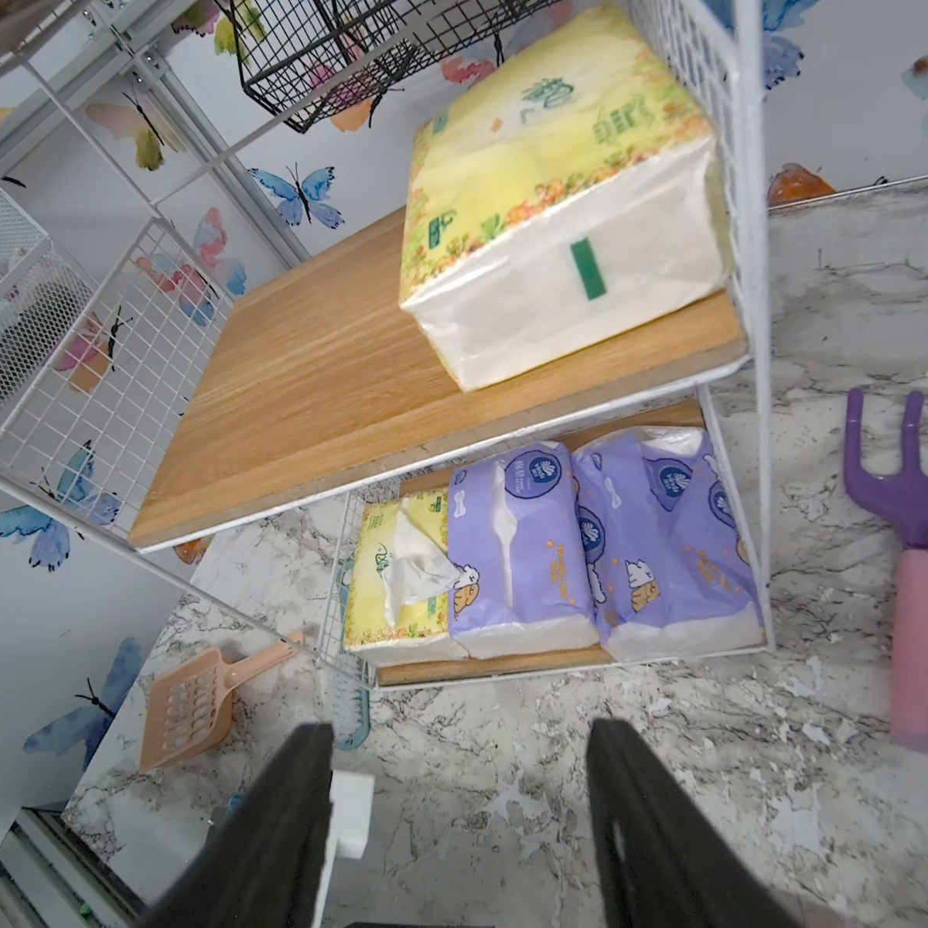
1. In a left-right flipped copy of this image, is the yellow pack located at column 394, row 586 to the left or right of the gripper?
right
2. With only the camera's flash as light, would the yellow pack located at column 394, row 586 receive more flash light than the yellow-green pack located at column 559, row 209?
no
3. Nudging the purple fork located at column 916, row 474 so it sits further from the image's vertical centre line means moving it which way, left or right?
right
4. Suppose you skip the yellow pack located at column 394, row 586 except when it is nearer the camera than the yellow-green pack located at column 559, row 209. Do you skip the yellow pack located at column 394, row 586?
yes
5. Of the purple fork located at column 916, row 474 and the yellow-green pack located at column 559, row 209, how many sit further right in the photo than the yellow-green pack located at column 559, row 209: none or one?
one
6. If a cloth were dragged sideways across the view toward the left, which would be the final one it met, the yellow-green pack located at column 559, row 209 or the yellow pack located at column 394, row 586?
the yellow pack
